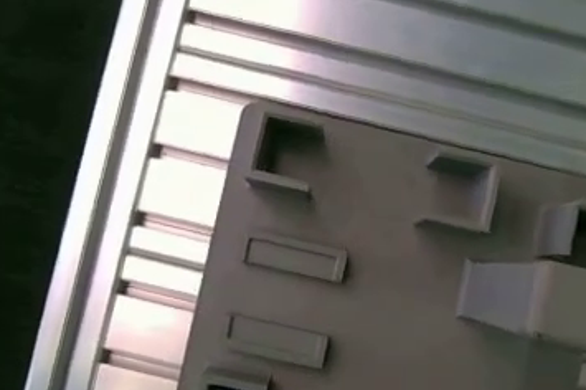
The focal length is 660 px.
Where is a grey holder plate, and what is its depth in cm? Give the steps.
Location: (334, 354)
Opposite edges: (203, 279), (579, 367)
Size in the image = √((579 − 203)² + (367 − 279)²) = 386 px
Actual size ≈ 21.7 cm
Distance = focal length × actual size ÷ size in the image = 660 × 21.7 ÷ 386 = 37.1 cm
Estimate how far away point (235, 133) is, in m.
0.371
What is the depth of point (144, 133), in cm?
37.4
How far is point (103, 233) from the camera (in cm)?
37.5
